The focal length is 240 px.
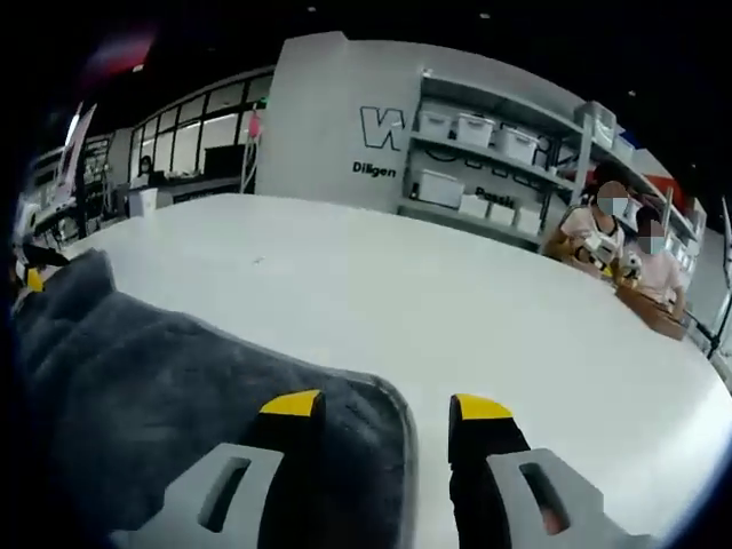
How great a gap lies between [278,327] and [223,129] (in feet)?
14.36

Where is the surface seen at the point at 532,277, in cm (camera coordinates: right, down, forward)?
(34.9, -1.8, 47.5)

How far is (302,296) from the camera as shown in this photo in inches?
9.94

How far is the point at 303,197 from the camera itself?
2.53 m

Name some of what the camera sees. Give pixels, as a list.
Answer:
- towel (172, 389)

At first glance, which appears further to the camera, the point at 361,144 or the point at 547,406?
the point at 361,144

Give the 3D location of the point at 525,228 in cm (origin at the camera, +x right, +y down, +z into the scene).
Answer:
(135.8, -53.0, 191.8)

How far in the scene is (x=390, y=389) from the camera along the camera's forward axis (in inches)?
6.04

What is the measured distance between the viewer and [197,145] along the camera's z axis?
286.5 cm

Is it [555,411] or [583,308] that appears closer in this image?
[555,411]

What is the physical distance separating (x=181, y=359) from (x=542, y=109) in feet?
7.87

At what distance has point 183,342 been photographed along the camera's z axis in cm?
14.3

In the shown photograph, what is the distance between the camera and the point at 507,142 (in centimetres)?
144.3

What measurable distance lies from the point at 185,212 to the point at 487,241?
965 millimetres

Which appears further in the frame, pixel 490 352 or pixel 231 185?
pixel 231 185

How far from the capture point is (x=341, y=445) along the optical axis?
0.11 meters

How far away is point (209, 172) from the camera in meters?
2.81

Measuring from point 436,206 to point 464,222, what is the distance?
0.54 meters
